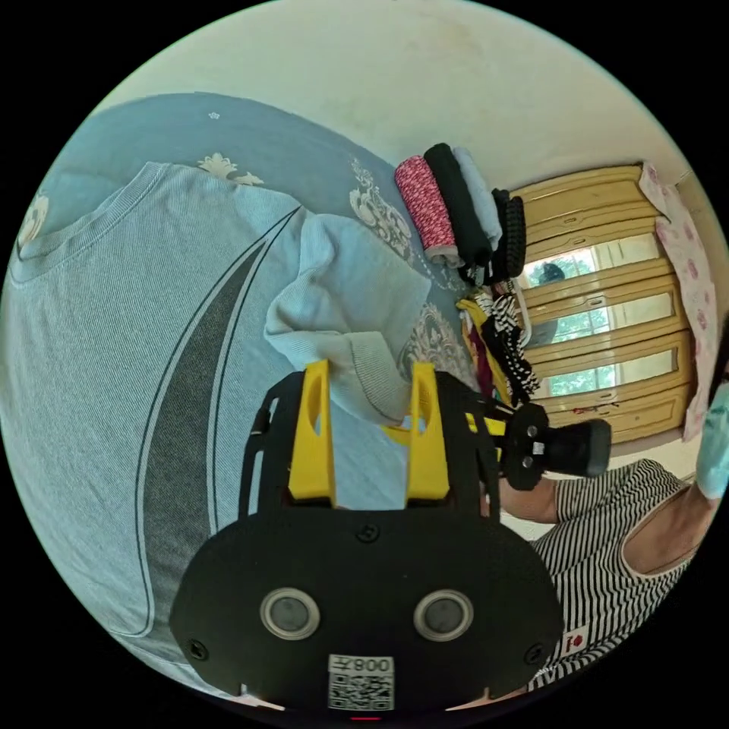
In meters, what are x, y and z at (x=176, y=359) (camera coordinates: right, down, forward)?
(-0.191, -0.012, 0.161)

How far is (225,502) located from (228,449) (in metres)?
0.06

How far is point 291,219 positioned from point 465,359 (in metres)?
0.70

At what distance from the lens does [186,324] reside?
0.17m

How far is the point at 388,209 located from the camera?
53.9 centimetres

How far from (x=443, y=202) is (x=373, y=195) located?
26.8 centimetres

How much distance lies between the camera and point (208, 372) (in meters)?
0.18

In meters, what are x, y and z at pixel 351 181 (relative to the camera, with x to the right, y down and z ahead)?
(-0.041, -0.506, 0.433)

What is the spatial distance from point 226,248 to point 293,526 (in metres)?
0.30

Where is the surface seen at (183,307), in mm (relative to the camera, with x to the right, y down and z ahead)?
(-197, -68, 170)

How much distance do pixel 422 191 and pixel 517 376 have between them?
2.450 feet

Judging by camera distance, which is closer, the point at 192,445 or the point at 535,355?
the point at 192,445

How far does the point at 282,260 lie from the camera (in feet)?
0.88

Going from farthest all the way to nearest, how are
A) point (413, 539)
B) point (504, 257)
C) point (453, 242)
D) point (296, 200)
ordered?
point (504, 257)
point (453, 242)
point (296, 200)
point (413, 539)

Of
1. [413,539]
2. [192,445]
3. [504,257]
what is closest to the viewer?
[413,539]

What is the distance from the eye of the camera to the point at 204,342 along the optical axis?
18.5 cm

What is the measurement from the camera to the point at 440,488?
62mm

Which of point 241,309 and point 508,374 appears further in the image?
point 508,374

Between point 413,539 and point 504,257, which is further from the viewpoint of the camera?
point 504,257

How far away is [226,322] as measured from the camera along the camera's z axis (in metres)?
0.20

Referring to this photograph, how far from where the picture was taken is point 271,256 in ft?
0.84

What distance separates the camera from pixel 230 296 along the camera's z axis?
210mm

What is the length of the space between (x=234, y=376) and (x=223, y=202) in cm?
25.5
